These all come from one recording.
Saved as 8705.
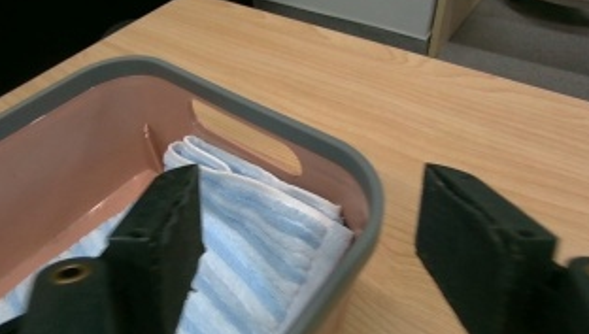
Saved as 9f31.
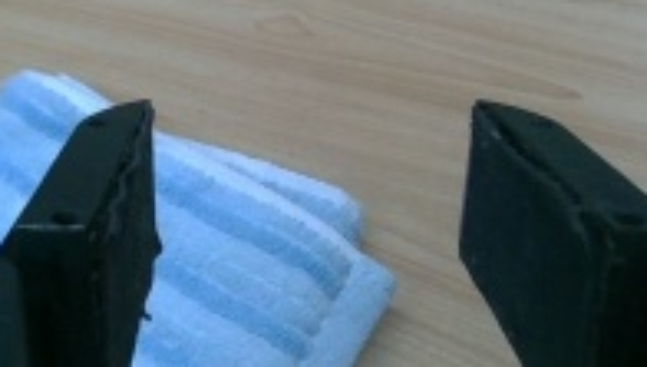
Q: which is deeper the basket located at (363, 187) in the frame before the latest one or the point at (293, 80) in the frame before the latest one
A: The point at (293, 80) in the frame before the latest one
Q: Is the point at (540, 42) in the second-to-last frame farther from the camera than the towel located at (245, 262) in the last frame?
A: Yep
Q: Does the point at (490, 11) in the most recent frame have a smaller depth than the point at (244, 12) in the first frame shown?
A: Yep
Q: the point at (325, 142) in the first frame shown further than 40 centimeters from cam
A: Nope
